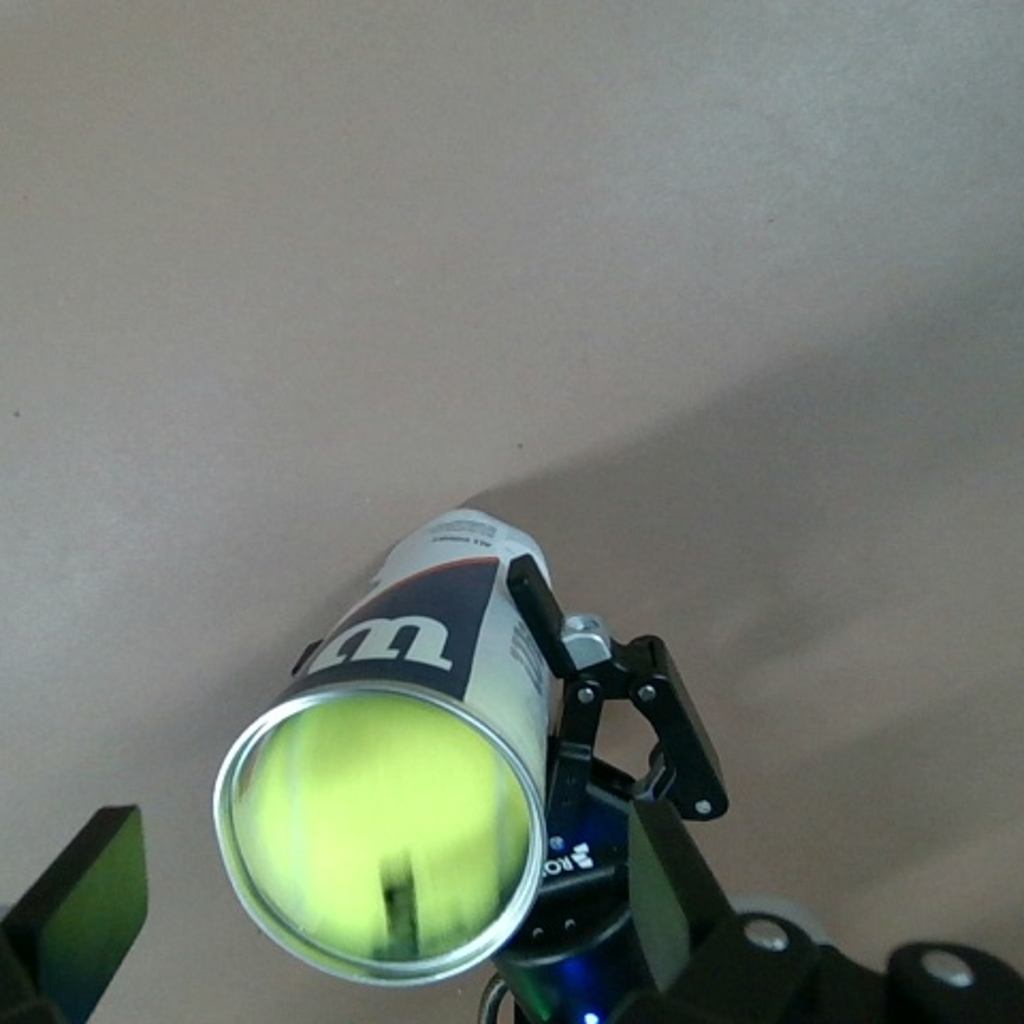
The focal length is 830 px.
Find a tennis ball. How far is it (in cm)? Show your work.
Location: (382, 822)
Edge pixels: (254, 764), (513, 893)
Size in the image = sqrt((513 - 254)^2 + (893 - 764)^2) = 289 px
Real size: about 7.0 cm
Distance = focal length * real size / size in the image = 830 * 7.0 / 289 = 20.1 cm
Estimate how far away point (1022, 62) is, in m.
0.318
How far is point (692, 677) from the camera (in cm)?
38.2
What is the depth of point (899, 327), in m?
0.342
